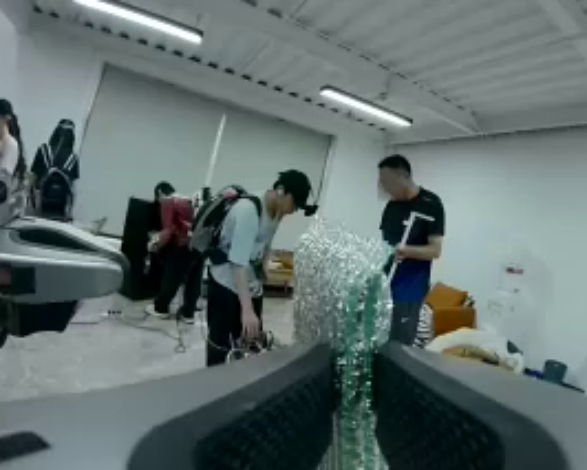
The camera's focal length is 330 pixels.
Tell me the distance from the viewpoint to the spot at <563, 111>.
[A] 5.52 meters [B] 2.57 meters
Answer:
[B]
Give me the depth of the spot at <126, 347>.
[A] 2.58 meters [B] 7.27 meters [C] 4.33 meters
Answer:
[A]
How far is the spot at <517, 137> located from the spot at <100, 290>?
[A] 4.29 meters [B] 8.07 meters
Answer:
[A]
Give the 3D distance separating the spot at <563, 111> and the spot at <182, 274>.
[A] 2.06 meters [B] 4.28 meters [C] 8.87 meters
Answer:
[B]
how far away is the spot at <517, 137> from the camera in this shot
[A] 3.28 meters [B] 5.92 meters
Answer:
[A]
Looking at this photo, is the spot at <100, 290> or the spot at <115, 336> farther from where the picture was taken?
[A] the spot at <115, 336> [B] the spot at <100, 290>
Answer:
[A]
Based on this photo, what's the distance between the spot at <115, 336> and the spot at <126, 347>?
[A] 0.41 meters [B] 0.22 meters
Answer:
[B]
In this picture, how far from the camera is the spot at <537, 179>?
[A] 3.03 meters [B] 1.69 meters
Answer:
[A]
